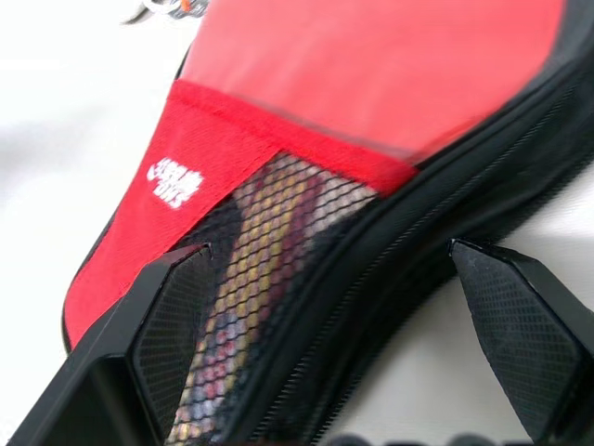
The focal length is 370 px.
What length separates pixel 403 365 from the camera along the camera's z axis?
109mm

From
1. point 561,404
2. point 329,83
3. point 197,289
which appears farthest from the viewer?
point 329,83

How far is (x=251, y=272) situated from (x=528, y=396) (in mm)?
74

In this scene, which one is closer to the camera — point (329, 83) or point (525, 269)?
point (525, 269)

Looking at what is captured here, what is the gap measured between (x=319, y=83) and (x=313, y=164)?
1.35 inches

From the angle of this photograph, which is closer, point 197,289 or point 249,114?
point 197,289

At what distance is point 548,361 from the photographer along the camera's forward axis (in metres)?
0.065

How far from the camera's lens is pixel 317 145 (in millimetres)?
116

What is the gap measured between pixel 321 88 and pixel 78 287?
132mm

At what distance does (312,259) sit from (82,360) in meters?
0.061

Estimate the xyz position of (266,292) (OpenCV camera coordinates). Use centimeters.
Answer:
(-0.7, 2.0, 10.6)

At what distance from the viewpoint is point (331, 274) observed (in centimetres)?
10.0

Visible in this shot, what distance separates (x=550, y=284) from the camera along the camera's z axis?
2.77 inches

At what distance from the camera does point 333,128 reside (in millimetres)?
119

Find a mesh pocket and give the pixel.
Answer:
(268, 242)

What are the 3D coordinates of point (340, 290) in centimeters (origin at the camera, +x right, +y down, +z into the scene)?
(1.3, 1.9, 10.0)

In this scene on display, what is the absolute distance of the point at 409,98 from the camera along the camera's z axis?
4.30 inches

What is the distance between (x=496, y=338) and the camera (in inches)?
3.18
